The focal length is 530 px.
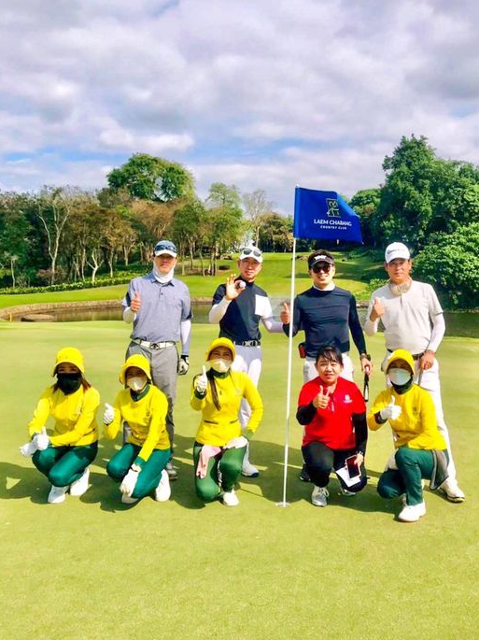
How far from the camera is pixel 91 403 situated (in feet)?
16.3

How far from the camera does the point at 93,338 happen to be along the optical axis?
1535cm

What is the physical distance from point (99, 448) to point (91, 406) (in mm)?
1536

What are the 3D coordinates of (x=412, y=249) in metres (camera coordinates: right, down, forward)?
(18.51, -7.51, 56.80)

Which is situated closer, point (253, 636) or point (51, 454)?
point (253, 636)

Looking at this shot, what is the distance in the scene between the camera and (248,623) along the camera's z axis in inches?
116

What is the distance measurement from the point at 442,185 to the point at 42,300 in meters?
42.1

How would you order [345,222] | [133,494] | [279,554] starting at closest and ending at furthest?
[279,554]
[133,494]
[345,222]

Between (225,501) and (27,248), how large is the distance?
68.2 meters

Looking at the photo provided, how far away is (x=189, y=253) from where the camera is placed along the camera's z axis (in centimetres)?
7715

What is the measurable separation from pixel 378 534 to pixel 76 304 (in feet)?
157

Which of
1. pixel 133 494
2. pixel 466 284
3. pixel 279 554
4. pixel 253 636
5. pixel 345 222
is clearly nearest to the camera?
pixel 253 636

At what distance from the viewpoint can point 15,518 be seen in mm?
4312

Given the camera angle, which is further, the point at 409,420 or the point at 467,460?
the point at 467,460

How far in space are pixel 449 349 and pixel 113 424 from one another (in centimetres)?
1078

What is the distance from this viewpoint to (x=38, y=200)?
65.7 metres

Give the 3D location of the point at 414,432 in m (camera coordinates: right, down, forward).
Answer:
(1.54, 0.99, 4.66)

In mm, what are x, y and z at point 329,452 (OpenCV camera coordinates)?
(805, 1191, 4763)

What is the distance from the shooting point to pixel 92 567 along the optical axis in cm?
352

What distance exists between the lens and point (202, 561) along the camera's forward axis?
3572mm

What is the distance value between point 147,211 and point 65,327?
51.6 meters

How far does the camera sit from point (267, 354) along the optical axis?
12521mm

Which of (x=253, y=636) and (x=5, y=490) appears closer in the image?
(x=253, y=636)
